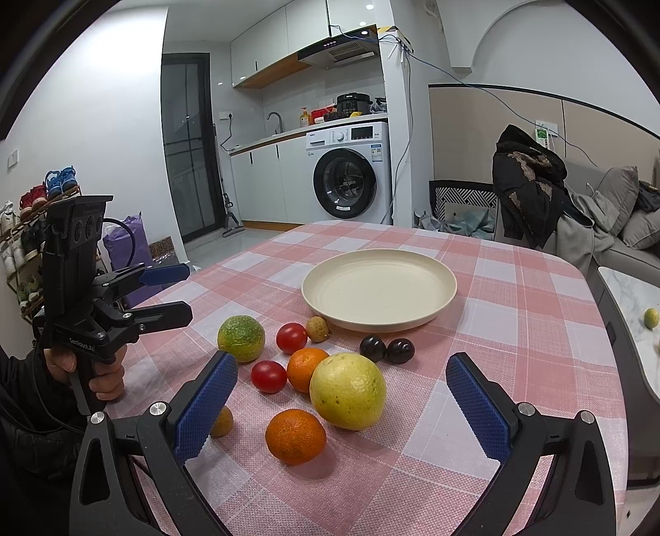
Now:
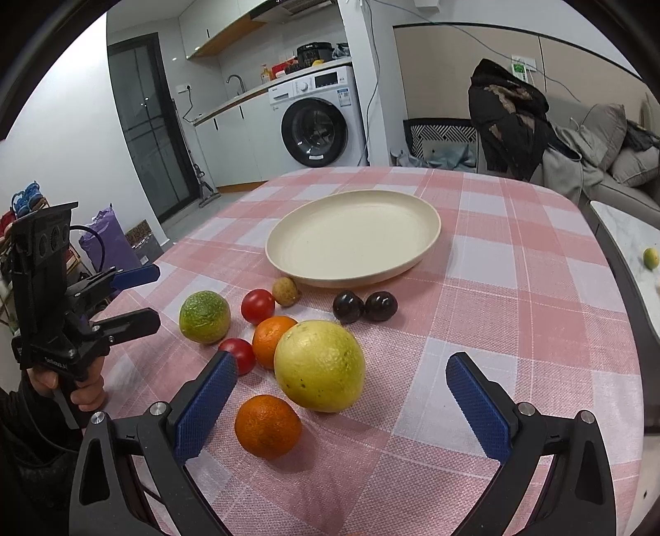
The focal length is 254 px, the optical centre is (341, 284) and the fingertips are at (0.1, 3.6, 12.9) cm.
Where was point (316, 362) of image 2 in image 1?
[351, 384]
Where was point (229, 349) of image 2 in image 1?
[264, 369]
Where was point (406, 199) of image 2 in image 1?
[427, 262]
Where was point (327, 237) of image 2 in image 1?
[356, 288]
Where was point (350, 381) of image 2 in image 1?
[375, 403]
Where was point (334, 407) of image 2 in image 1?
[358, 424]
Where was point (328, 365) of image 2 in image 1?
[360, 387]
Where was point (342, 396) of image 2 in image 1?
[367, 415]
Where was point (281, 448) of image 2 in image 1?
[308, 454]
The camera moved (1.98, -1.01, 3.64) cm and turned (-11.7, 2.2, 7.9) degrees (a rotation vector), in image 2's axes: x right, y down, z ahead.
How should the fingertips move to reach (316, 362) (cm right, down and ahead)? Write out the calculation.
In image 1: (351, 384)
Lens distortion: too large to triangulate
Depth by eye ≈ 12.9 cm
Right of the camera = (x - centre x) × depth / focal length = (316 - 341) × 12.9 / 254 = -1.3 cm
Down from the camera = (y - centre y) × depth / focal length = (362 - 284) × 12.9 / 254 = 4.0 cm
From the fingertips = (right, down, depth) - fingertips = (-1.3, 4.0, 12.9) - (0.1, 3.6, 12.9) = (-1.4, 0.4, 0.0) cm
Would the fingertips close on that exact spot? yes
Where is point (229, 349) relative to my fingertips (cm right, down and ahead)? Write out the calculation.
In image 1: (264, 369)
Lens distortion: too large to triangulate
Depth by eye ≈ 17.5 cm
Right of the camera ≈ -8.5 cm
Down from the camera ≈ 4.9 cm
From the fingertips = (right, down, depth) - fingertips = (-8.5, 4.9, 17.5) - (0.1, 3.6, 12.9) = (-8.6, 1.3, 4.6) cm
Would the fingertips close on that exact spot? no
